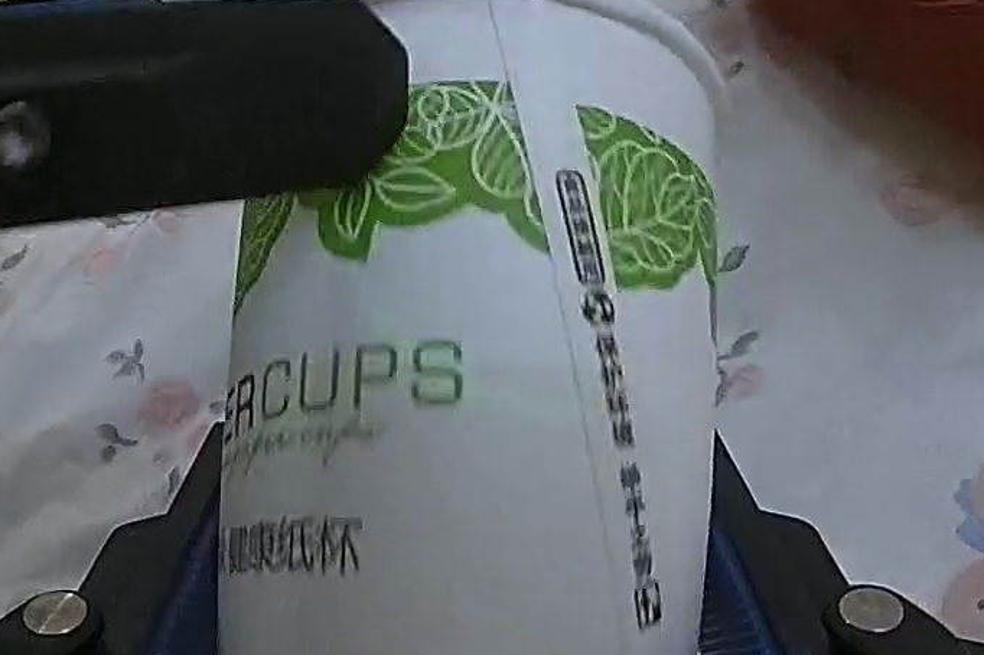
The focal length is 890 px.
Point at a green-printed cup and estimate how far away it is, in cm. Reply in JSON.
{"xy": [469, 411], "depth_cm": 7.9}
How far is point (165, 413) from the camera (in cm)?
26.0
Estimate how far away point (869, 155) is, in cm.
23.4
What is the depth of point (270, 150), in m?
0.077
